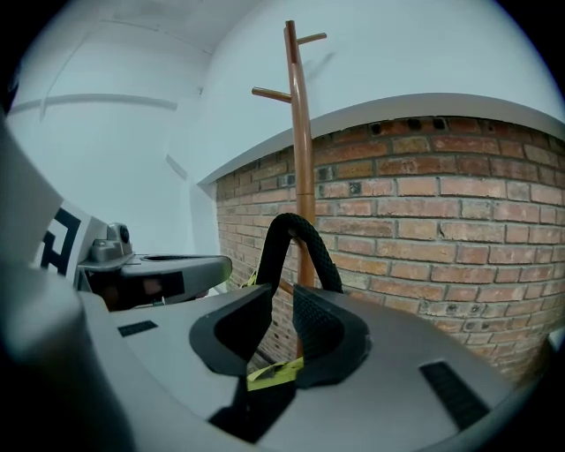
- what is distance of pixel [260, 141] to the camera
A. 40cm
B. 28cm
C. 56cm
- A. 40cm
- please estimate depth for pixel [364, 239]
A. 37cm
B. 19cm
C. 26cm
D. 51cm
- A. 37cm
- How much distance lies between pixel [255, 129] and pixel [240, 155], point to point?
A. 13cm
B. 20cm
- A. 13cm
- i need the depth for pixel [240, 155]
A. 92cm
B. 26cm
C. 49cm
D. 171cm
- C. 49cm
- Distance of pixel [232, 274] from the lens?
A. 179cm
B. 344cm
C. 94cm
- C. 94cm
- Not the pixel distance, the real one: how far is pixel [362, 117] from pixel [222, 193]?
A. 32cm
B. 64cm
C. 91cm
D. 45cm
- C. 91cm
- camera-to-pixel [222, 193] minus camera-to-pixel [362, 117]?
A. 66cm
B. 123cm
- A. 66cm
